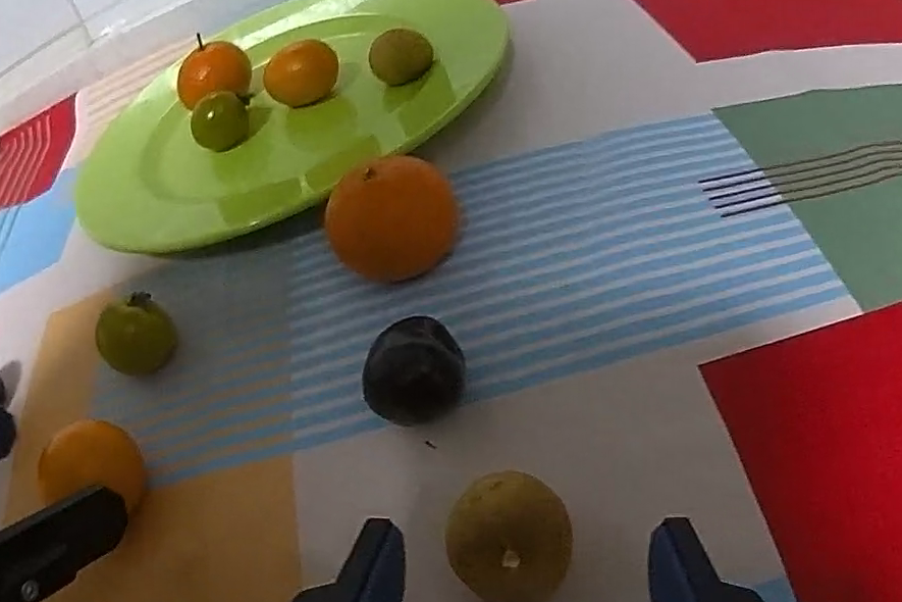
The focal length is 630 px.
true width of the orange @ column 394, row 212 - 4cm
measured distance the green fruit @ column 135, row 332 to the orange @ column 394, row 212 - 9cm
